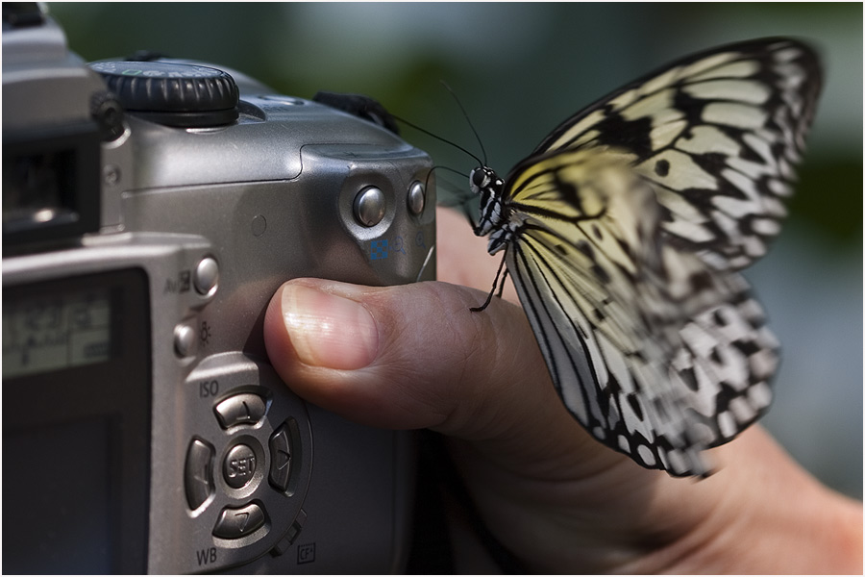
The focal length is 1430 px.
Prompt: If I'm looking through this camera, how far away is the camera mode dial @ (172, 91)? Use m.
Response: 0.209 m

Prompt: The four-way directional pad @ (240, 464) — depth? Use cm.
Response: 21.9 cm

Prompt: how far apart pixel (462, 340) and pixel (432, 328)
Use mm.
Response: 7 mm

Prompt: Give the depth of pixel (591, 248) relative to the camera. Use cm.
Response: 22.9 cm

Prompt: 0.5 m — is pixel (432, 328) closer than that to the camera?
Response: Yes

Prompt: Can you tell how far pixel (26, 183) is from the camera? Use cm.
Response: 19.2 cm

